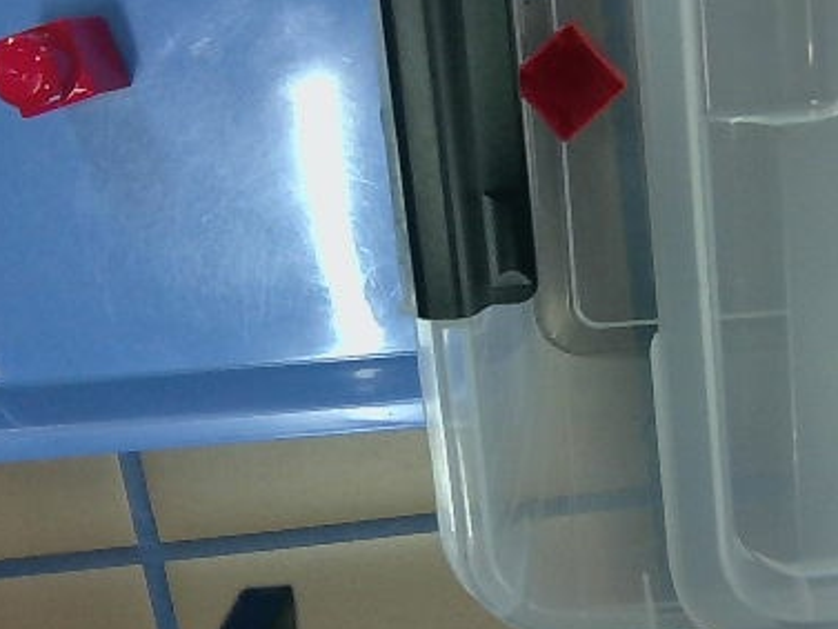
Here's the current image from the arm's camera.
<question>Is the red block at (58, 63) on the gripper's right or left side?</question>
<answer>Left for the red block at (58, 63).</answer>
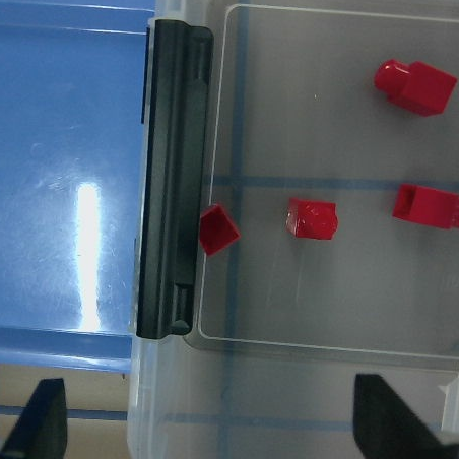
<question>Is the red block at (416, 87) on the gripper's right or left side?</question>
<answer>Right for the red block at (416, 87).</answer>
